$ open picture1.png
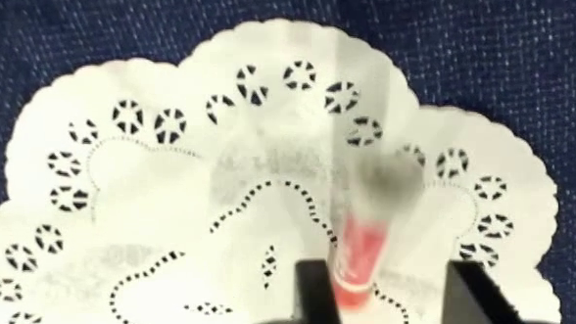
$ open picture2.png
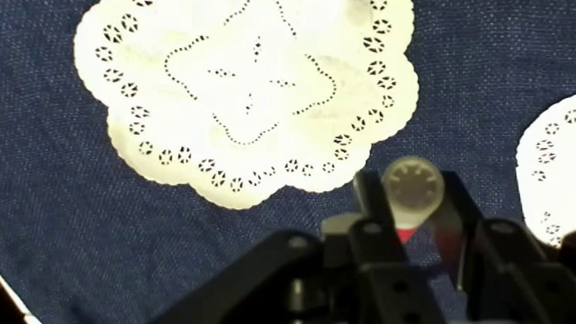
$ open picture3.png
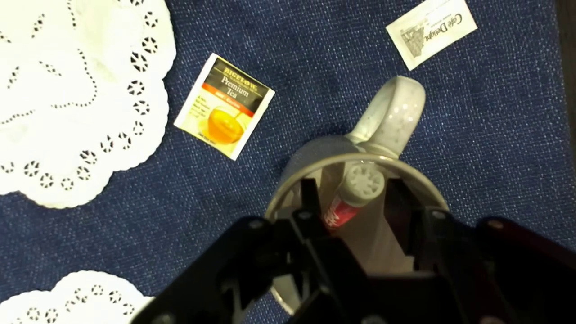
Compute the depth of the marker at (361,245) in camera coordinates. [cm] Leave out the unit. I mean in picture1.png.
28.7
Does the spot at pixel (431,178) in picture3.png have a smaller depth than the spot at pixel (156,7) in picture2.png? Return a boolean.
true
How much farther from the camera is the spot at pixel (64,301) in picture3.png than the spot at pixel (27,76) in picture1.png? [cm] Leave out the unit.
4.0
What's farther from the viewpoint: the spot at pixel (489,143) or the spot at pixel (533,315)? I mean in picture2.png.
spot at pixel (489,143)
